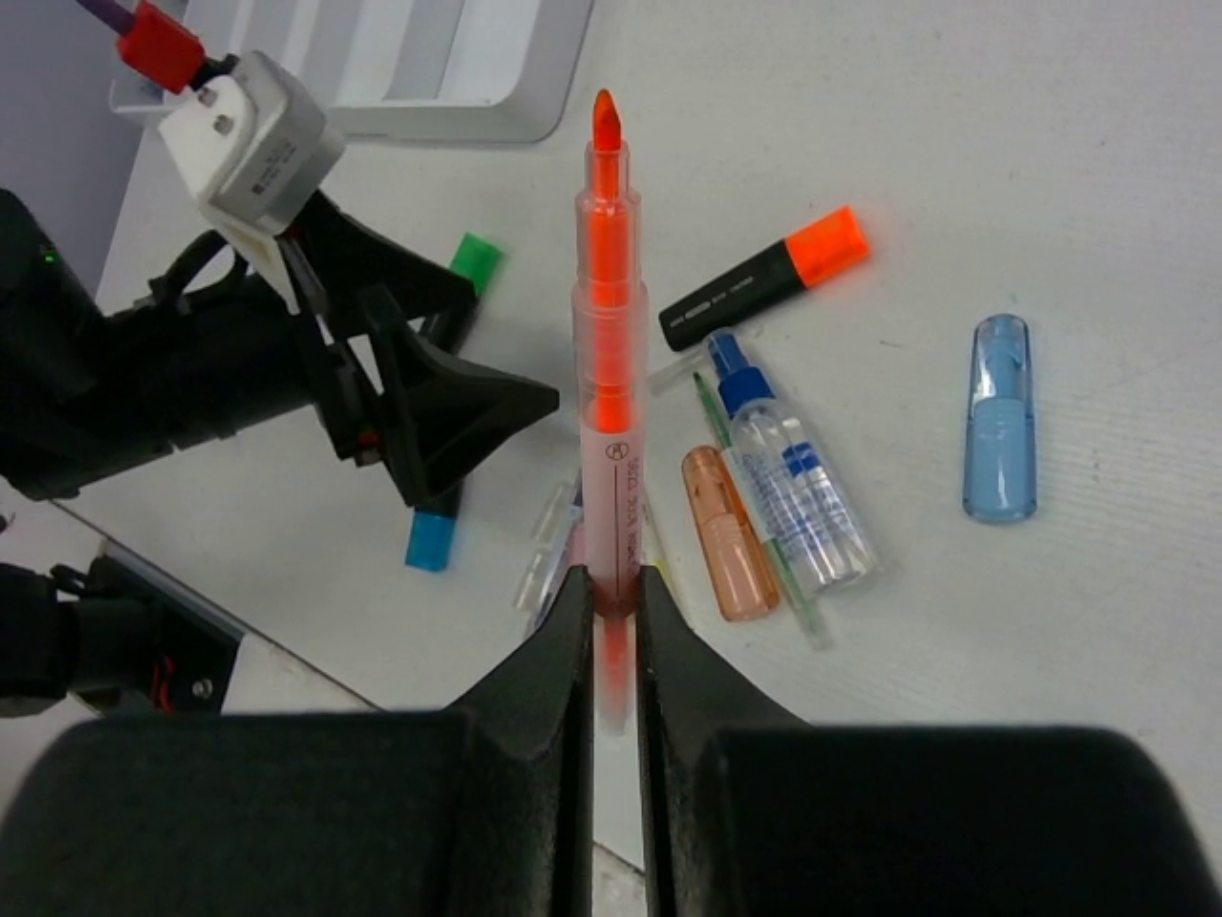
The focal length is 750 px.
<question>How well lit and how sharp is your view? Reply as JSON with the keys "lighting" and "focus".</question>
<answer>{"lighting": "adequate, with the tabletop clearly visible", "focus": "slightly soft"}</answer>
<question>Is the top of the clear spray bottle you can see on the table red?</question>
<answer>No, the top of the spray bottle is blue.</answer>
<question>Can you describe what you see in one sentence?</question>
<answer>My gripper is holding an orange marker above a pale tabletop scattered with pens, highlighters and a clear spray bottle, while another black robotic gripper reaches in from the left.</answer>
